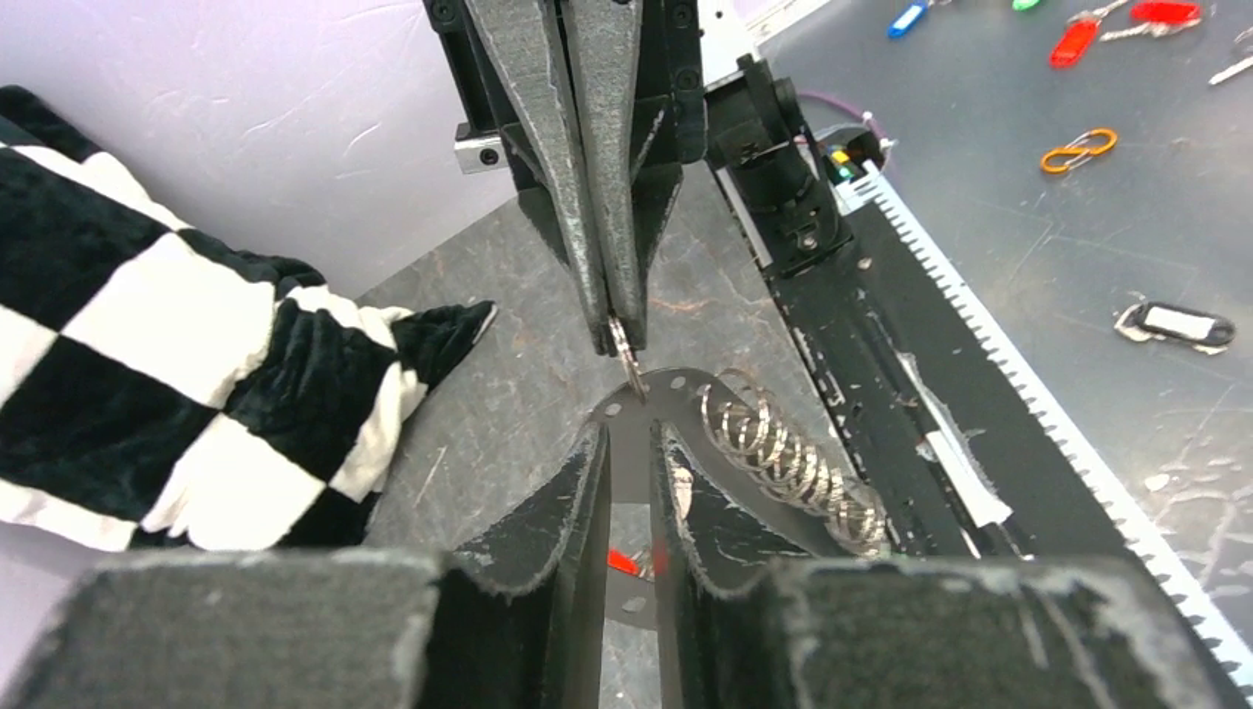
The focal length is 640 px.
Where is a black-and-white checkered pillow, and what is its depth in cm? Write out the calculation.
Position in the image: (210, 392)
Edges: (89, 545), (226, 247)
Apparent size = √((226 - 89)² + (545 - 247)²) = 328 px
True size ≈ 31.9 cm
Distance from the camera = focal length · true size / apparent size = 640 · 31.9 / 328 = 62.2 cm
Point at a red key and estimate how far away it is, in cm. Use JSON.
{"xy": [1080, 33], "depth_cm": 53.2}
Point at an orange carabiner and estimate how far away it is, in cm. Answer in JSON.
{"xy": [1080, 148], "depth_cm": 47.9}
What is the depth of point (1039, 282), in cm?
44.7
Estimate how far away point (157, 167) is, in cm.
78.5
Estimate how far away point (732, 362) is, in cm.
54.6
